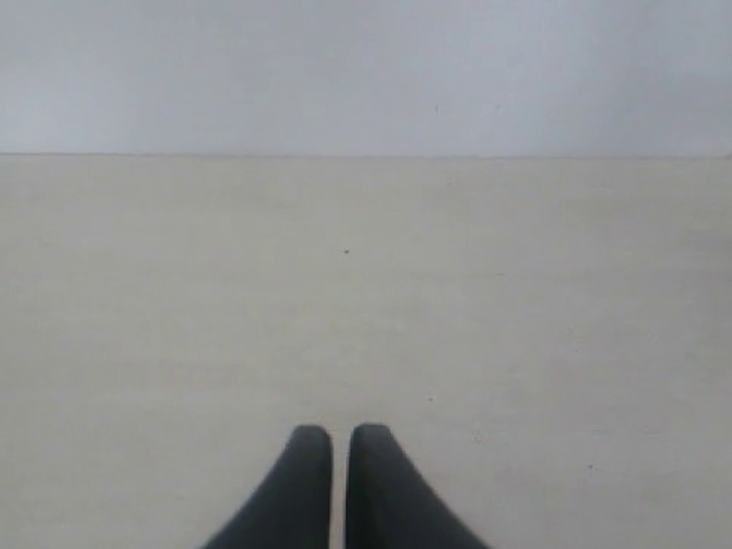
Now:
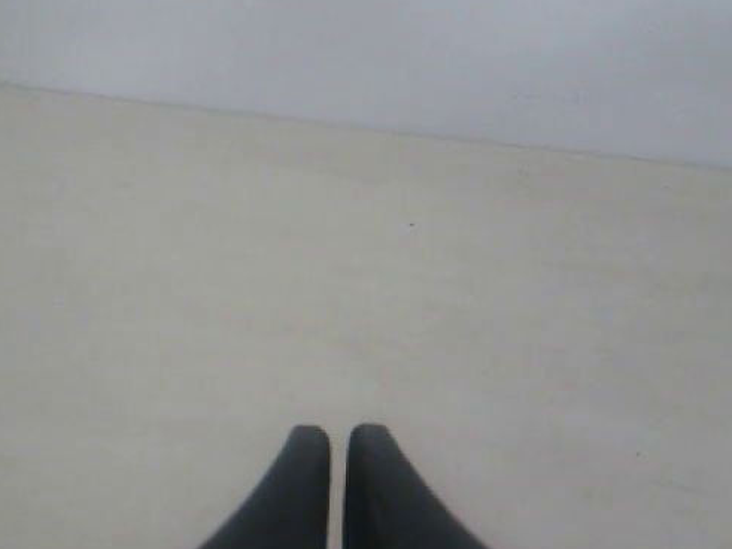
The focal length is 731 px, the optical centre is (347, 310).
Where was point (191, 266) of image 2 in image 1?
[122, 325]
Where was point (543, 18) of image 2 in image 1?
[454, 33]
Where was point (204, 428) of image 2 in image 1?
[147, 502]
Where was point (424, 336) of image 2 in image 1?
[367, 371]
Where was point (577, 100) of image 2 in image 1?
[498, 109]
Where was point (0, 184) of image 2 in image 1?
out of view
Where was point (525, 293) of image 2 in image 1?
[465, 312]
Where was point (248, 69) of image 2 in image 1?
[165, 111]
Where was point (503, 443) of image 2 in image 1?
[456, 476]
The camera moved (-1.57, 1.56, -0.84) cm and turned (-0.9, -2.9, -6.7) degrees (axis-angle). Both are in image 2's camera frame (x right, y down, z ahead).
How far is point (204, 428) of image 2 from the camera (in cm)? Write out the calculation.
Same point in image 1: (147, 502)
Lens distortion: small
Without the rotation = (147, 502) rotated by (0.9, 2.9, 6.7) degrees = (167, 465)
Shift in x = 167 − 204 = -37 px
Pixels from centre = 167 − 347 = -180 px
Depth = (focal length × move right − pixels from centre × move ahead) / shift = (731 × (-1.57) − (-180) × (-0.84)) / (-37) = (-1147.67 − 151.2) / (-37) = -1298.87 / (-37) = 35.1 cm
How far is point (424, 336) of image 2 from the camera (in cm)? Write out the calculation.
Same point in image 1: (367, 371)
Lens distortion: small
Without the rotation = (367, 371) rotated by (0.9, 2.9, 6.7) degrees = (397, 364)
Shift in y = 364 − 336 = 28 px
Pixels from centre = 364 − 310 = 54 px
Depth = (focal length × move down − pixels from centre × move ahead) / shift = (731 × 1.56 − 54 × (-0.84)) / 28 = (1140.36 − (-45.36)) / 28 = 1185.72 / 28 = 42.3 cm
